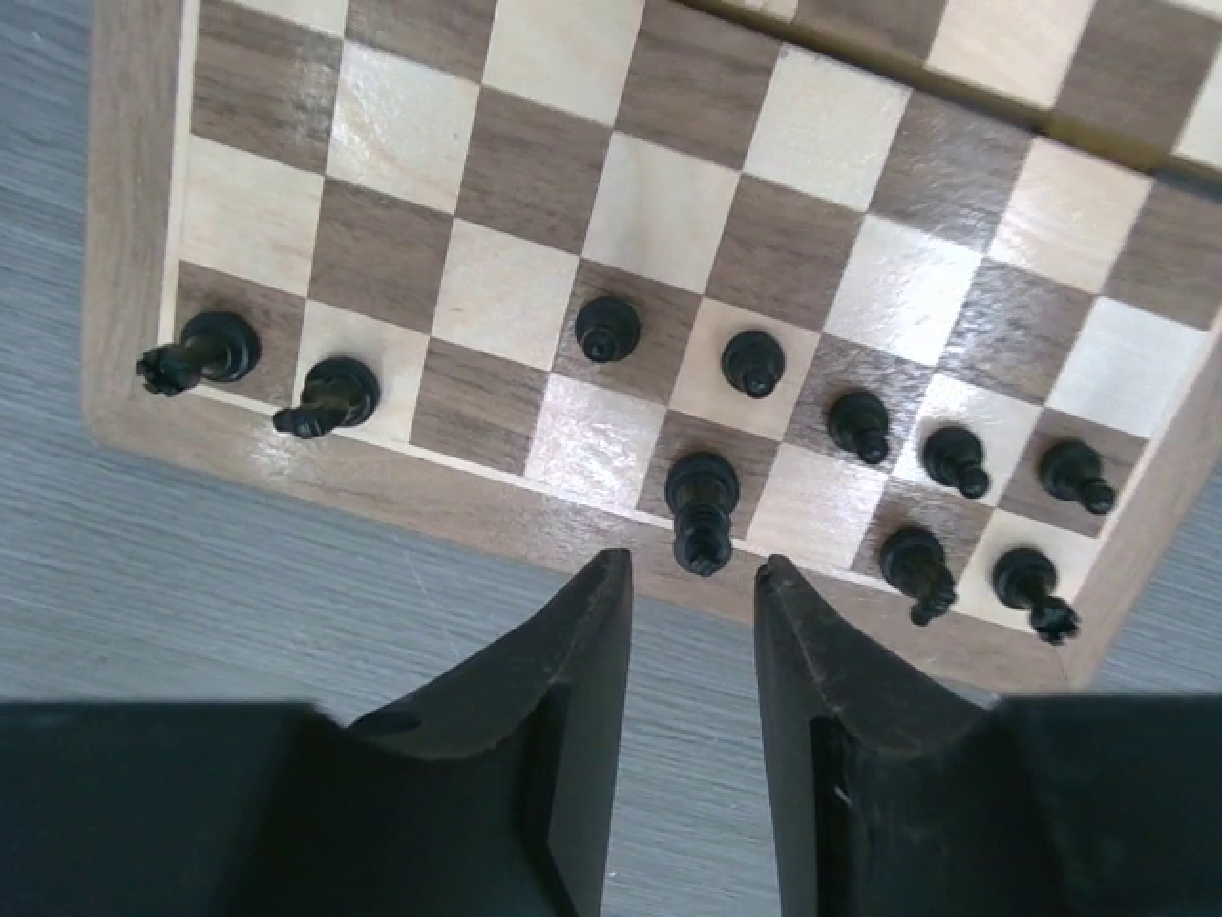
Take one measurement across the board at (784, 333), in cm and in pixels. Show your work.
Real size ≈ 28.5 cm
Edge pixels: (91, 143), (1217, 452)
Size in pixels = √((1217 − 91)² + (452 − 143)²) = 1168 px
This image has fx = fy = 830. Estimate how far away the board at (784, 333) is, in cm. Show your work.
Distance from the camera = focal length × real size / size in pixels = 830 × 28.5 / 1168 = 20.3 cm
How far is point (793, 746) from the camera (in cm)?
8.4
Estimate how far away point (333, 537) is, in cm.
25.2
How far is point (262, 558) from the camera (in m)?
0.26
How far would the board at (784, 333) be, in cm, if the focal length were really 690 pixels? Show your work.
Distance from the camera = focal length × real size / size in pixels = 690 × 28.5 / 1168 = 16.8 cm
